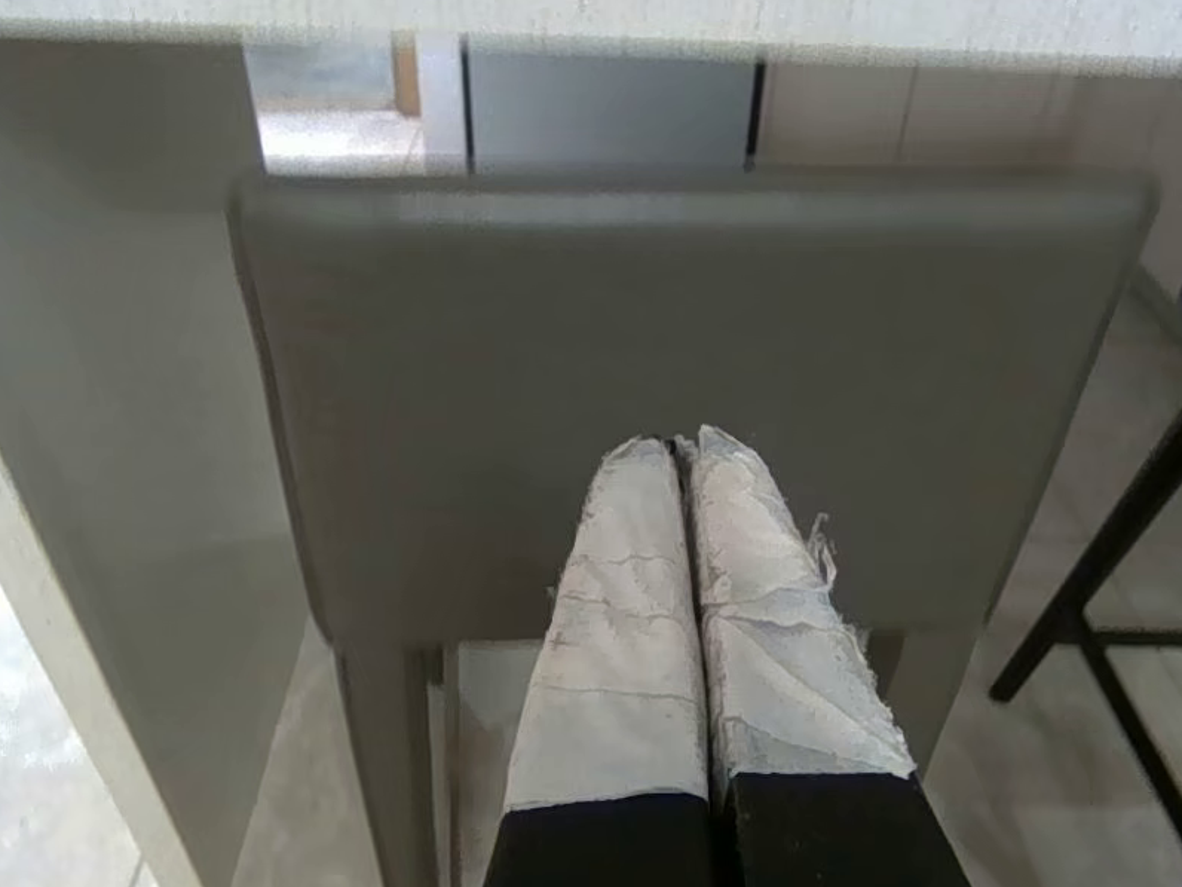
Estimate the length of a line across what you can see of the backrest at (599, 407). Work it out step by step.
Real size ≈ 34.9 cm
Edge pixels: (272, 411), (1074, 403)
Size in the image = √((1074 - 272)² + (411 - 403)²) = 802 px
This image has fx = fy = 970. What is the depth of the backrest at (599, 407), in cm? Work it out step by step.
Depth = focal length · real size / size in the image = 970 · 34.9 / 802 = 42.2 cm
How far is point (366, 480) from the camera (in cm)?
42.6
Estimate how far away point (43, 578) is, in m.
0.600
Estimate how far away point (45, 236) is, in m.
0.578
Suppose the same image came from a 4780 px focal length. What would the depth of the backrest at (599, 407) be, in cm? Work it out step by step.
Depth = focal length · real size / size in the image = 4780 · 34.9 / 802 = 208.0 cm
